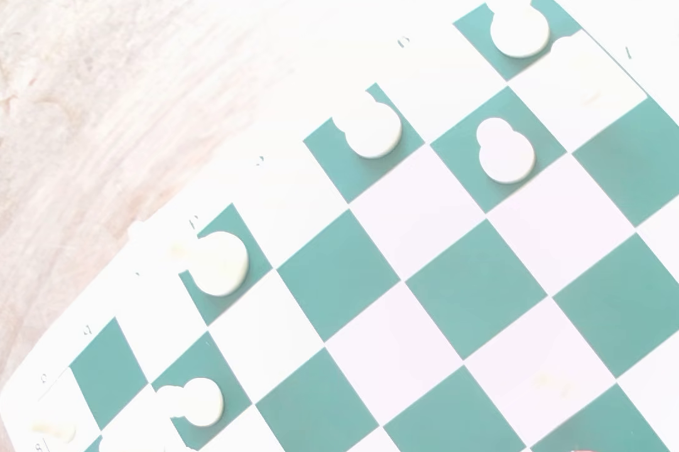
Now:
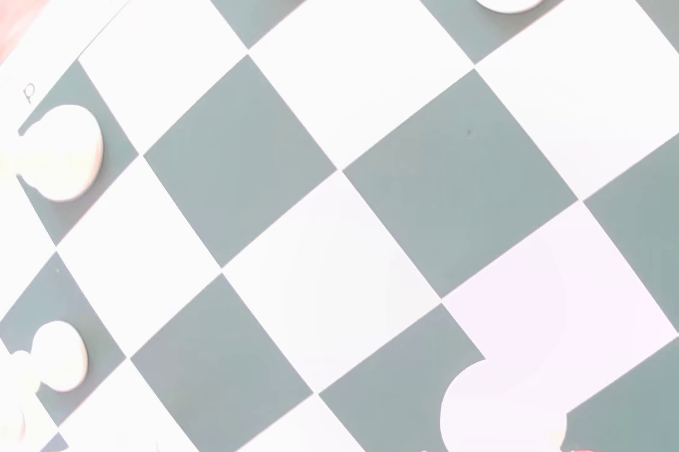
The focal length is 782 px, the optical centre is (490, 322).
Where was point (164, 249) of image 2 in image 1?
[287, 331]
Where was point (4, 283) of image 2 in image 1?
[162, 352]
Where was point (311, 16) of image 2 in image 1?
[387, 185]
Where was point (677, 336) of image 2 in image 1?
[616, 382]
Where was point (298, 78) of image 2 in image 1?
[379, 224]
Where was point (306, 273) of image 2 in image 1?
[380, 346]
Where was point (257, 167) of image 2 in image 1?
[351, 280]
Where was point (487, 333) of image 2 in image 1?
[495, 384]
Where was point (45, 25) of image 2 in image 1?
[205, 178]
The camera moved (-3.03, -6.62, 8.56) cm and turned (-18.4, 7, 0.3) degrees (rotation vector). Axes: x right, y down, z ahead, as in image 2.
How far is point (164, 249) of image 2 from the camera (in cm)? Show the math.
Match in image 1: (287, 331)
Lens distortion: too large to triangulate
Depth by eye ≈ 17.2 cm
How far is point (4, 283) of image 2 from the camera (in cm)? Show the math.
Match in image 1: (162, 352)
Lens distortion: too large to triangulate
Depth by eye ≈ 17.7 cm
